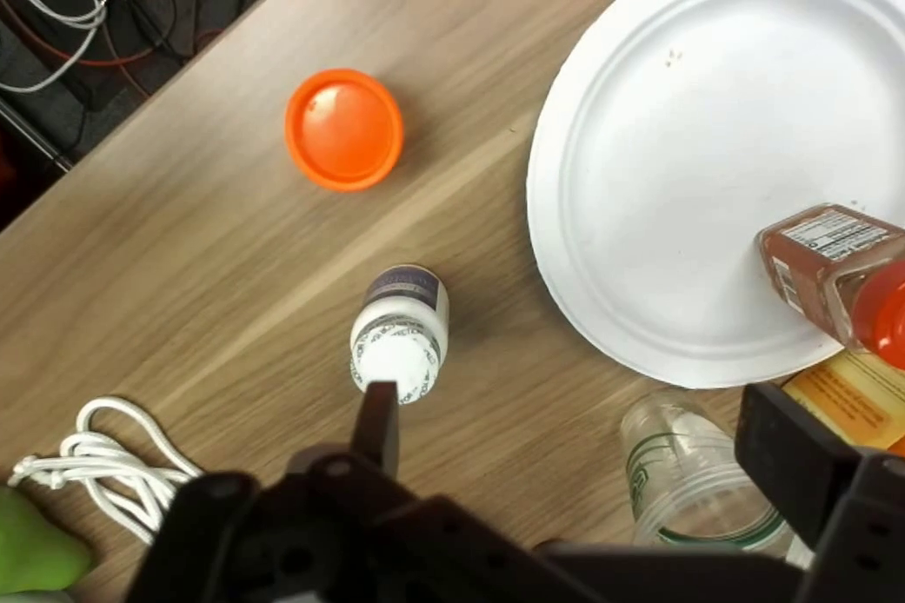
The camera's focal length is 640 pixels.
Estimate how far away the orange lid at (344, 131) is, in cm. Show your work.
Real size ≈ 5.0 cm
Endpoints: (344, 69), (344, 190)
Apparent size = 190 - 69 = 121 px
Distance = focal length * real size / apparent size = 640 * 5.0 / 121 = 26.4 cm
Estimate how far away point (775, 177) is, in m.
0.331
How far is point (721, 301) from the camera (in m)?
0.355
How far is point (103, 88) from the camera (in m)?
1.354
